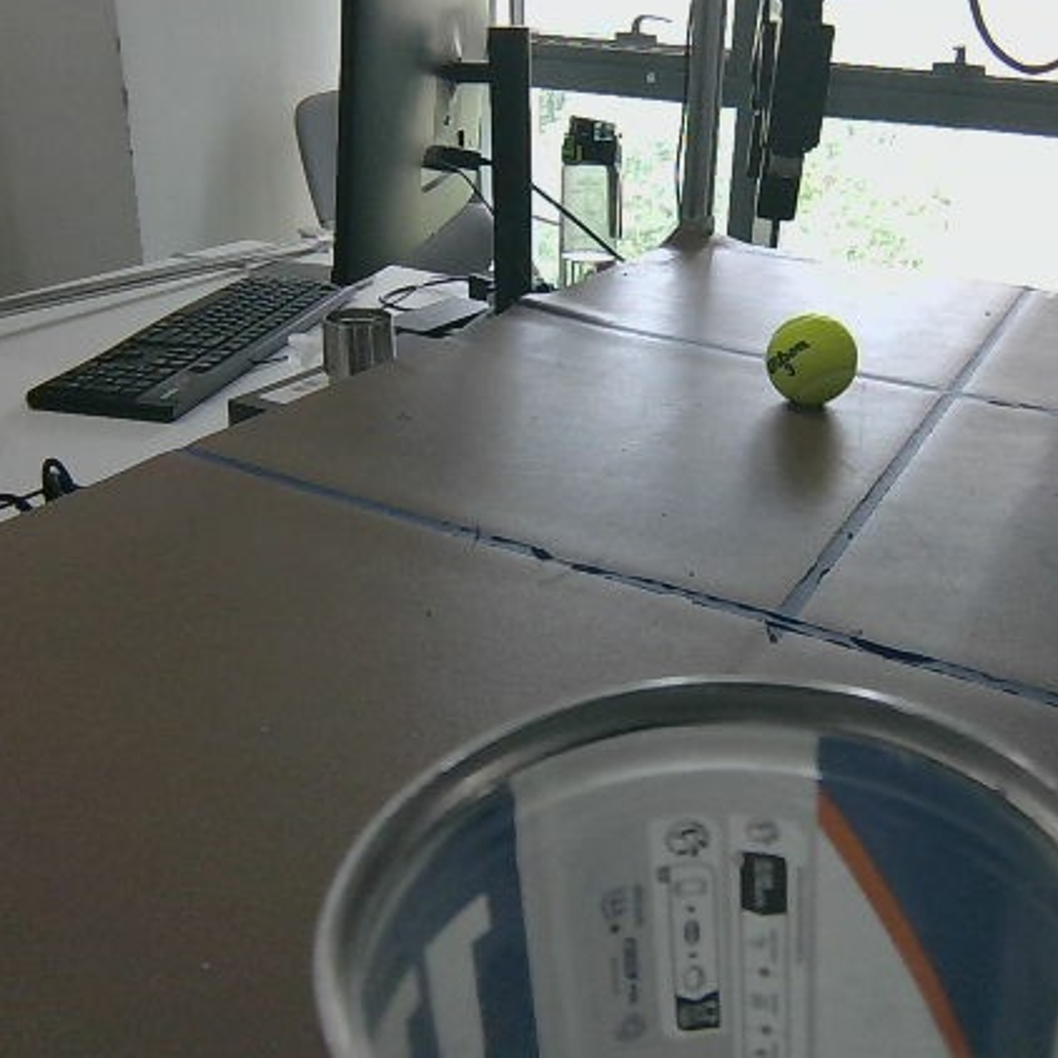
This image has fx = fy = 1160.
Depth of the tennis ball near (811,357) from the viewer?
0.841 metres.
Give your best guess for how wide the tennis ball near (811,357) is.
0.065 metres.
